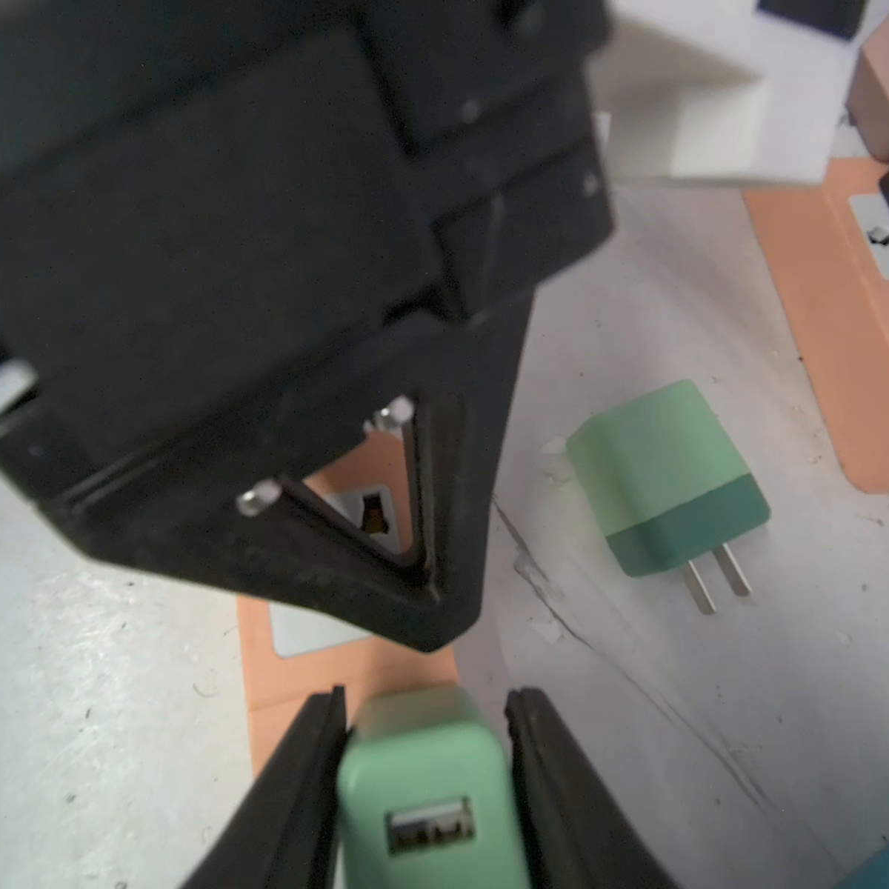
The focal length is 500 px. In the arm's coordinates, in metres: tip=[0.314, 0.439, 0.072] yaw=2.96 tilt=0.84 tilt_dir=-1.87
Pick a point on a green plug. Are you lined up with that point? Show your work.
Green plug: pixel (424, 763)
Going straight down, the gripper lands at: (425, 719)
Error right in the picture ~ -0.004 m
Error up in the picture ~ -0.003 m
Picture right, in the arm's axes = (cos(yaw), sin(yaw)) = (cos(2.96), sin(2.96)) = (-0.984, 0.181)
Picture up, in the arm's axes = (-sin(yaw), cos(yaw)) = (-0.181, -0.984)
Move = error right * picture right + error up * picture up = -0.004 * (-0.984, 0.181) + (-0.003) * (-0.181, -0.984) = (0.004, 0.002) m
Goal = tip + move = (0.314, 0.439) + (0.004, 0.002) = (0.318, 0.441) m
Distance to move = sqrt(0.004**2 + 0.002**2) = 0.004 m
Lined up (within 0.02 m)? 0.004 < 0.02, so yes
